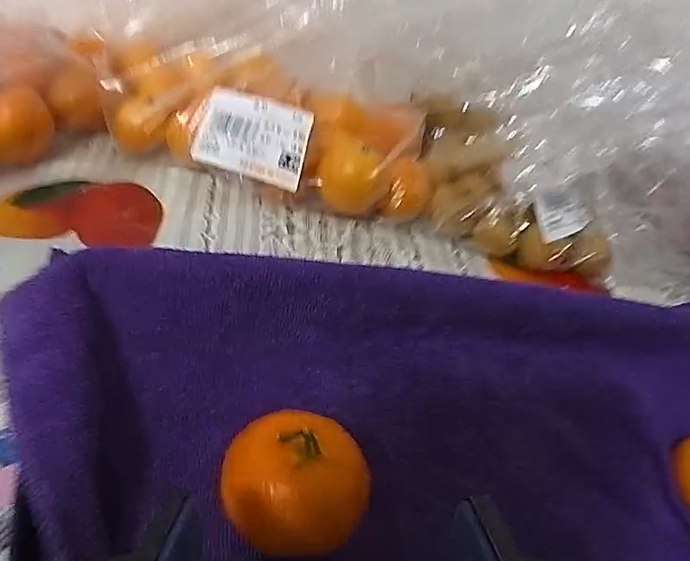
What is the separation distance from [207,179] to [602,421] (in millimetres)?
218

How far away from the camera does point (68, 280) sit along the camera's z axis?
170 millimetres

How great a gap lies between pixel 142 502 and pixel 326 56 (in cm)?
21.5

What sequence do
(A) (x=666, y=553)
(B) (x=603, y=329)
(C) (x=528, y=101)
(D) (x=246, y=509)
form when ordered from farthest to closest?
(C) (x=528, y=101) → (B) (x=603, y=329) → (A) (x=666, y=553) → (D) (x=246, y=509)

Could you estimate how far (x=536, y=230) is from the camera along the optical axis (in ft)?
0.92

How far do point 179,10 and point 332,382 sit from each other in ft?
0.66

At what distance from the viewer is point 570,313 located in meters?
0.23

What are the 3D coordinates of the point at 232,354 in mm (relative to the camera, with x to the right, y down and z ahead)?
(-39, 25, 195)

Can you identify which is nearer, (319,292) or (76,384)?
(76,384)

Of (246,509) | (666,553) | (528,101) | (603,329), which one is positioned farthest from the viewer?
(528,101)

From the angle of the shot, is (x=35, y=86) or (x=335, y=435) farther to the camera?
(x=35, y=86)

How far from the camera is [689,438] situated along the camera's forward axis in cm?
21.4

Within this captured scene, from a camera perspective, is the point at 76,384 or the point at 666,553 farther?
the point at 666,553

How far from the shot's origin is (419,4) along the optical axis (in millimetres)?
263

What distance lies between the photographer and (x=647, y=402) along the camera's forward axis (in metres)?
0.24

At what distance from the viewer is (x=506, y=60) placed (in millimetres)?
279

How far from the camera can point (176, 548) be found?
0.281 feet

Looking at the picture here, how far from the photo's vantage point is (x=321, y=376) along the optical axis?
20.6cm

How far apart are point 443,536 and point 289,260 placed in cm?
10.8

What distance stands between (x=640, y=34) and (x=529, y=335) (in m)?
0.18

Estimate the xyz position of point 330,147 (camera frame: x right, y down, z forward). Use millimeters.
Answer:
(-6, -63, 264)

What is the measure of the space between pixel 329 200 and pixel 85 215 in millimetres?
113

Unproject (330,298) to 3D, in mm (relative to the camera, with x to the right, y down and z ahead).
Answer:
(-5, 6, 204)
